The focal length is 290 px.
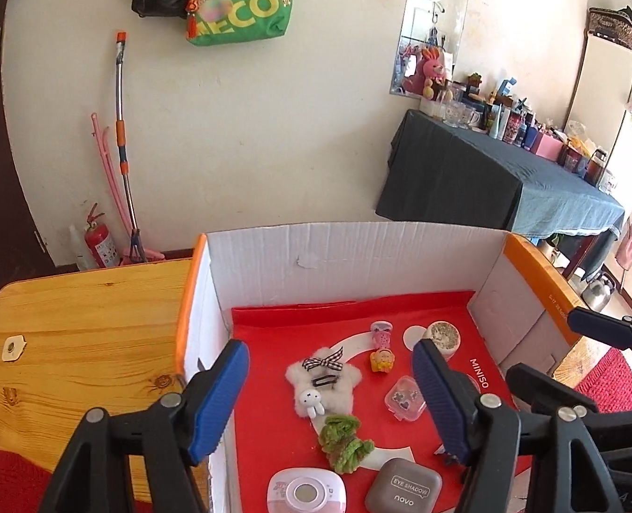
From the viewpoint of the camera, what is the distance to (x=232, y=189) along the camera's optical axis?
1180 mm

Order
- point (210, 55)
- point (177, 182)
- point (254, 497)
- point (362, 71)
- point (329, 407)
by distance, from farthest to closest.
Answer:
point (177, 182) → point (362, 71) → point (210, 55) → point (329, 407) → point (254, 497)

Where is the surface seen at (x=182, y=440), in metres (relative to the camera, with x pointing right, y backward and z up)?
(-0.037, -0.060, -0.049)

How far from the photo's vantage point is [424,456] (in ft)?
0.571

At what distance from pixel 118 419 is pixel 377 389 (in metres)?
0.208

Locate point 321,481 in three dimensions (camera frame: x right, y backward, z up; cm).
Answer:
(0.2, -14.2, -14.3)

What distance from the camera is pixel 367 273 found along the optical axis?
247mm

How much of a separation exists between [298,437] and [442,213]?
0.949 m

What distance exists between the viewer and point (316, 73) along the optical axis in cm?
92.9

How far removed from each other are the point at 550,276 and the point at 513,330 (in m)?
0.071

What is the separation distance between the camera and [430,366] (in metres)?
0.092

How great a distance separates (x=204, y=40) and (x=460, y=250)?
936 millimetres

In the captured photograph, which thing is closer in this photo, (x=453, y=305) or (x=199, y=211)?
(x=453, y=305)

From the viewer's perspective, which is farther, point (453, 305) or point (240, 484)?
point (453, 305)

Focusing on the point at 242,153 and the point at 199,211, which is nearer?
the point at 242,153

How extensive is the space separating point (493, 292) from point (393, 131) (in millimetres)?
1086

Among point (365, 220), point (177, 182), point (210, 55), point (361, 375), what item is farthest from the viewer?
point (365, 220)

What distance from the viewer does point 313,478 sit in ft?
0.474

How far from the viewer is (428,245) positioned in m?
0.238

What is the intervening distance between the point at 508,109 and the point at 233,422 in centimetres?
139.7

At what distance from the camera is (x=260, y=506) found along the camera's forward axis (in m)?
0.140

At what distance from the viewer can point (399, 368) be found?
24.1 cm

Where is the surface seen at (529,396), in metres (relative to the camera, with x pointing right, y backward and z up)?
(0.101, -0.097, -0.066)
